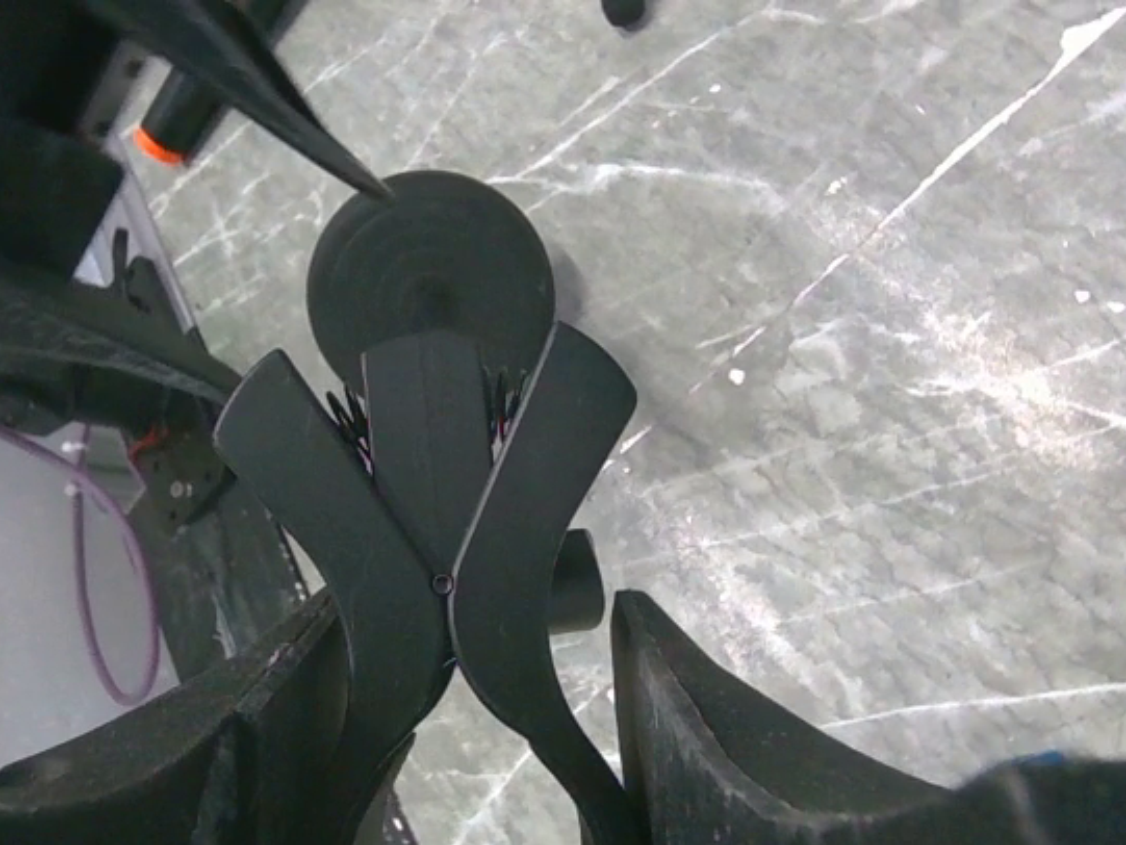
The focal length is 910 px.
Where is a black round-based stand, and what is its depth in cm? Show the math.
Pixel: (433, 265)
Opposite edges: (308, 288), (550, 265)
Size in the image = √((550 - 308)² + (288 - 265)²) = 243 px
Physical size ≈ 10.8 cm
Distance = focal length × physical size / size in the image = 910 × 10.8 / 243 = 40.4 cm
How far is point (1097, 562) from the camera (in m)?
0.29
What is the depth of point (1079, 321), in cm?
29.9
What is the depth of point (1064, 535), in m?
0.29
